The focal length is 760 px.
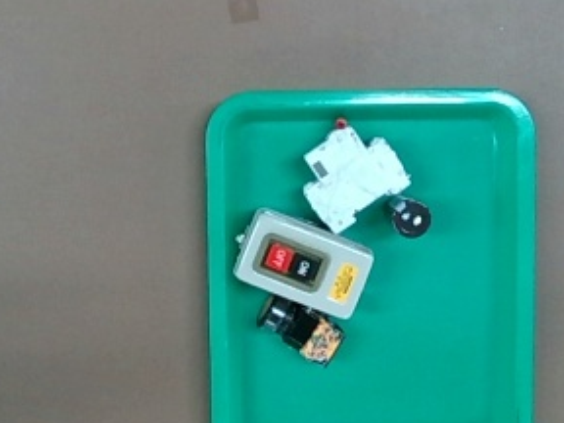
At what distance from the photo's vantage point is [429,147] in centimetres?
63.1

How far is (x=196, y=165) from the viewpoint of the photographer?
62.6cm

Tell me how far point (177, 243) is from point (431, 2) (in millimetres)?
289

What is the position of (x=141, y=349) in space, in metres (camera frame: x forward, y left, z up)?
(0.643, 0.118, -0.116)

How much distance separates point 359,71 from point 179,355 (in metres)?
0.281

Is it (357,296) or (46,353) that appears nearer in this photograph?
(357,296)

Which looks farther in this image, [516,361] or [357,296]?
[516,361]

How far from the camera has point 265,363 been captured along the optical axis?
64.6cm

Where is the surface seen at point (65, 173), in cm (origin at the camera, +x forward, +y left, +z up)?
(62.3, 17.9, 3.2)

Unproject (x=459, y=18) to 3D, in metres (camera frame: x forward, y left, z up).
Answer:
(0.621, -0.146, 0.159)

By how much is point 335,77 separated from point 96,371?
0.317 m

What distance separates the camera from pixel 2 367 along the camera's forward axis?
640mm

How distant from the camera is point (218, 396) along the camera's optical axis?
620 millimetres

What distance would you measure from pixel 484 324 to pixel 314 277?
0.166m

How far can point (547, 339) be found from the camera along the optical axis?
2.154 ft

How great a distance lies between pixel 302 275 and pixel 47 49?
0.905ft

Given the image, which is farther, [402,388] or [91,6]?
[402,388]

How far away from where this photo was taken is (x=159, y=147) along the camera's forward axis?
2.046 feet

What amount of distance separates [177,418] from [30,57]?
0.326 metres

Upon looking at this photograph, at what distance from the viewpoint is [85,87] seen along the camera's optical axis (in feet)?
2.018

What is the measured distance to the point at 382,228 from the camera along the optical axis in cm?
63.6
